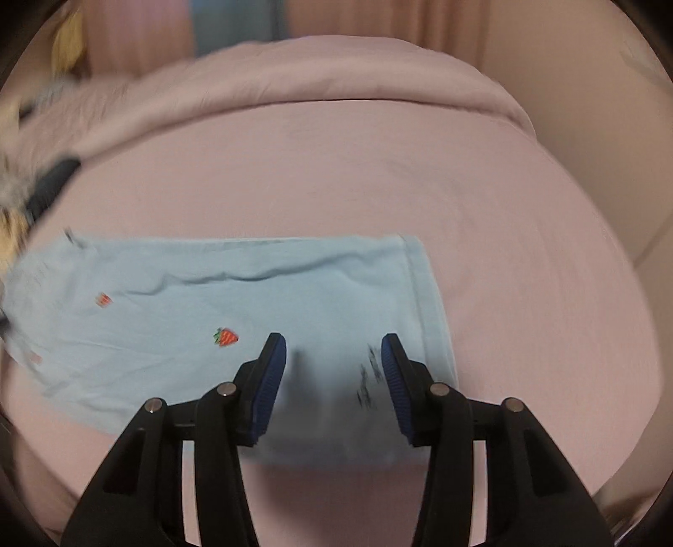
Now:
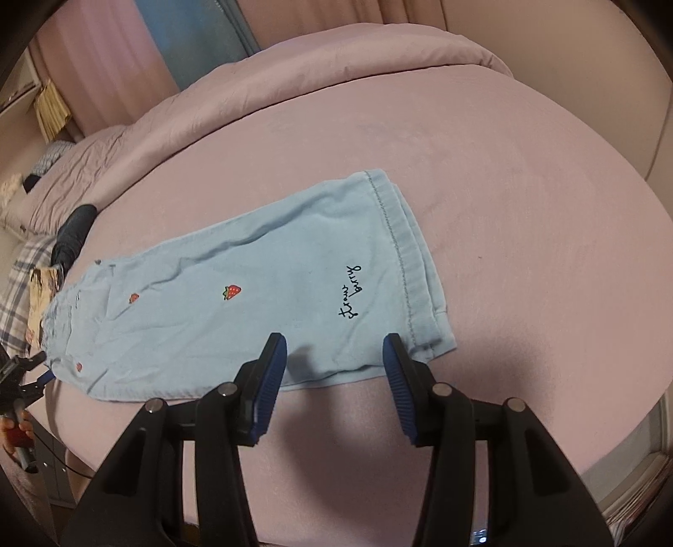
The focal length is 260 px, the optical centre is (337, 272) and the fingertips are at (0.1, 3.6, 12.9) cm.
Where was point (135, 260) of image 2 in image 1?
[110, 251]
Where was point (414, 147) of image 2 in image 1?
[442, 205]
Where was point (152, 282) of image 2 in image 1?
[128, 290]
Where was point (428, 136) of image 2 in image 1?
[457, 195]
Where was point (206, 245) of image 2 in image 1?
[198, 266]
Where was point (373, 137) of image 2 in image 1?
[400, 180]
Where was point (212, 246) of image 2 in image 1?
[206, 272]
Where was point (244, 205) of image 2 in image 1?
[248, 224]
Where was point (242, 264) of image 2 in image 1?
[242, 306]
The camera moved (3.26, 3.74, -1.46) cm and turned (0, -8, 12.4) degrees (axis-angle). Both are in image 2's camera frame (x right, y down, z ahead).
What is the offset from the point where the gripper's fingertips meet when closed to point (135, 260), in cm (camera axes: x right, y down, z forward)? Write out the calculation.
Same point in image 1: (110, 251)
Lens distortion: too large to triangulate
Depth by eye: about 23.5 cm
Right of the camera: about -23.6 cm
Down from the camera: about -1.4 cm
Offset = (right, down, depth) - fingertips = (-23.6, -1.4, 23.5) - (0.1, 3.6, 12.9) = (-23.7, -5.0, 10.6) cm
Would the fingertips close on that exact spot? no
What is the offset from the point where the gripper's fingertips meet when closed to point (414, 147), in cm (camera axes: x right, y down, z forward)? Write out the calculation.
Same point in image 1: (442, 205)
Lens distortion: large, but it has little effect on this depth
Corrected for the turn = (442, 205) rotated by (0, 8, -12.4) degrees = (468, 174)
Disparity in x = 468 - 414 = 54 px
Pixels from centre = 468 - 337 = 131 px
Depth = (focal length * move right - pixels from centre * move ahead) / disparity = (260 * 3.26 - 131 * (-1.46)) / 54 = (847.6 - (-191.26)) / 54 = 1038.86 / 54 = 19.2 cm
Right of the camera: about 6.5 cm
Down from the camera: about -10.4 cm
Offset = (right, down, depth) - fingertips = (6.5, -10.4, 19.2) - (0.1, 3.6, 12.9) = (6.4, -14.0, 6.3) cm
Would the fingertips close on that exact spot? no
